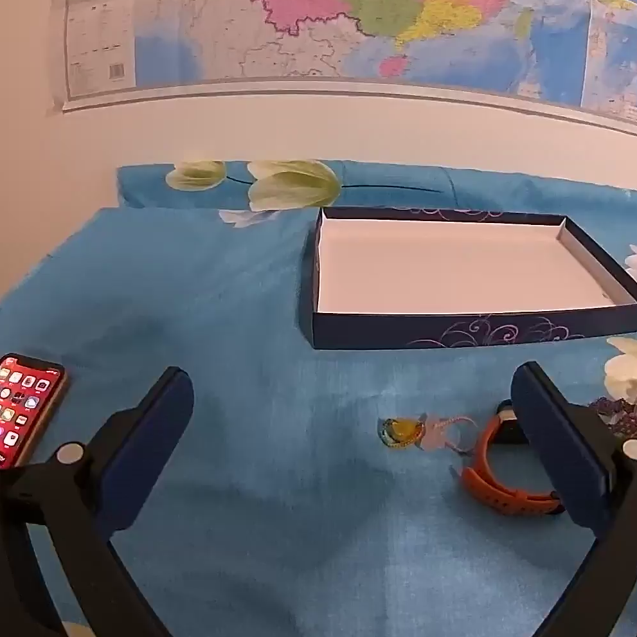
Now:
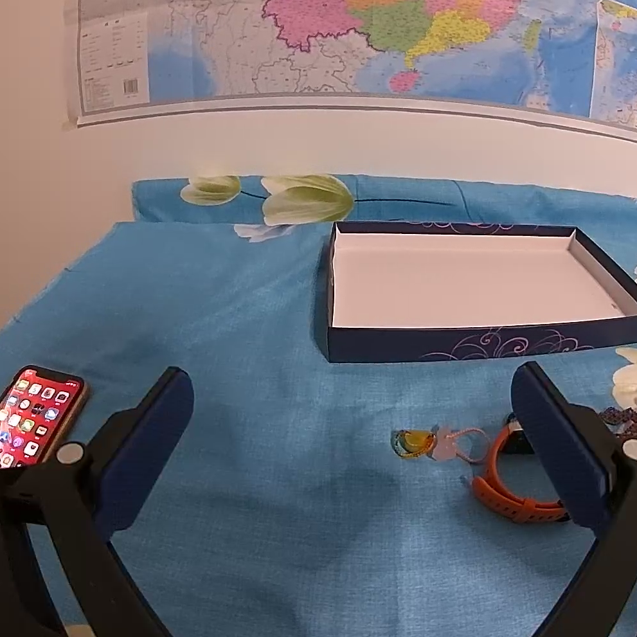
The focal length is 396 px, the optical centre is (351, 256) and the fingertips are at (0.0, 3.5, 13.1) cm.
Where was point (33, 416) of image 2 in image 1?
[14, 405]
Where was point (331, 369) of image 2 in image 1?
[314, 355]
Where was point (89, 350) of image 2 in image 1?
[70, 338]
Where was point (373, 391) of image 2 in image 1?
[358, 379]
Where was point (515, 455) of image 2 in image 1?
[506, 445]
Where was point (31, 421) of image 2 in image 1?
[11, 410]
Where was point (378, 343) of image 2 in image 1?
[365, 330]
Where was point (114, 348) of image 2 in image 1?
[94, 335]
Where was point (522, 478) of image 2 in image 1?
[513, 469]
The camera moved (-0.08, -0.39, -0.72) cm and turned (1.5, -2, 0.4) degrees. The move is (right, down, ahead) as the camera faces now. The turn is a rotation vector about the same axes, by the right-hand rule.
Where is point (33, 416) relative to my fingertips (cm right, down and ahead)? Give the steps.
Match in image 1: (14, 405)
Lens distortion: too large to triangulate
Depth ≈ 18.4 cm
Right of the camera ≈ -21.2 cm
Down from the camera ≈ 10.7 cm
From the fingertips = (right, down, depth) - fingertips = (-21.2, 10.7, 18.4) - (0.0, 3.5, 13.1) = (-21.2, 7.2, 5.3) cm
Between the fingers? no
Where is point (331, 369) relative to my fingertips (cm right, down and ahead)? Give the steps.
Match in image 1: (314, 355)
Lens distortion: small
Without the rotation = (314, 355) rotated by (-1.5, 2, -0.4) degrees = (328, 366)
Shift in x = 328 - 331 = -3 px, too small to triangulate
Depth ≈ 27.1 cm
Right of the camera ≈ -1.4 cm
Down from the camera ≈ 7.9 cm
From the fingertips = (right, down, depth) - fingertips = (-1.4, 7.9, 27.1) - (0.0, 3.5, 13.1) = (-1.4, 4.4, 14.0) cm
Between the fingers? no
